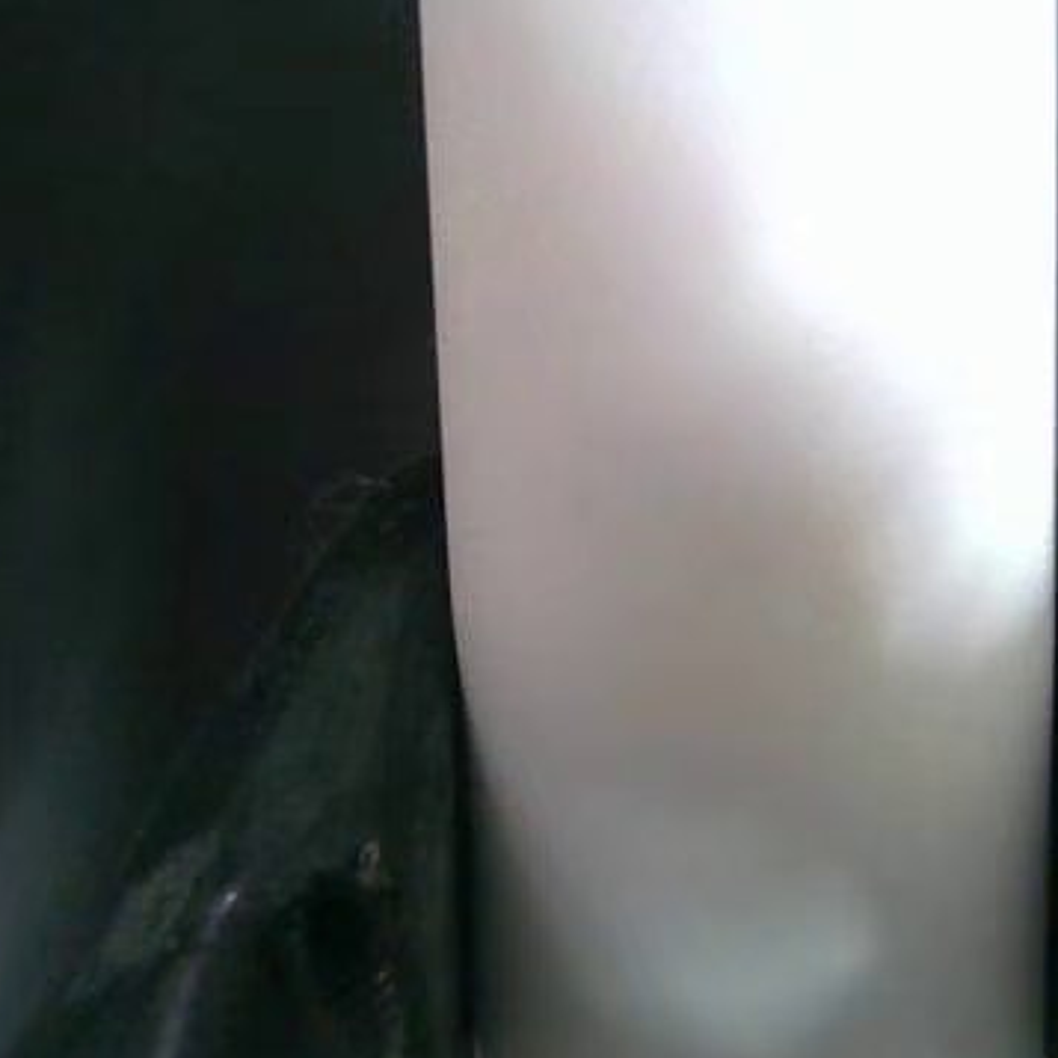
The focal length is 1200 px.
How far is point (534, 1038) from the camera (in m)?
0.069
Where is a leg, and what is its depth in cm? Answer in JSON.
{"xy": [733, 285], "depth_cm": 6.1}
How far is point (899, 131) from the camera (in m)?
0.062
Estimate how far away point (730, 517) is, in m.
0.062
